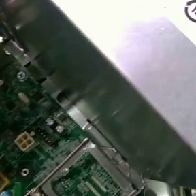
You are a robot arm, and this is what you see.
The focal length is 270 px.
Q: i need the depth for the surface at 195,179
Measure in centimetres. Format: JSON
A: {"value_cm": 7.7}
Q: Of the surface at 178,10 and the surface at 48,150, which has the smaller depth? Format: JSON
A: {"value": "surface at 178,10"}
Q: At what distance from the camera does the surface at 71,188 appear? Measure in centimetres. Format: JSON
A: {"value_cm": 19.2}
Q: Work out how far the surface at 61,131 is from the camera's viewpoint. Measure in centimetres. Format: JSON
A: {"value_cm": 19.3}
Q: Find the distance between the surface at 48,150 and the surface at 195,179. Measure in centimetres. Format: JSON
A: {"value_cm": 13.9}
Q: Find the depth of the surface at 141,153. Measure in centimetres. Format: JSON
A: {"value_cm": 12.8}
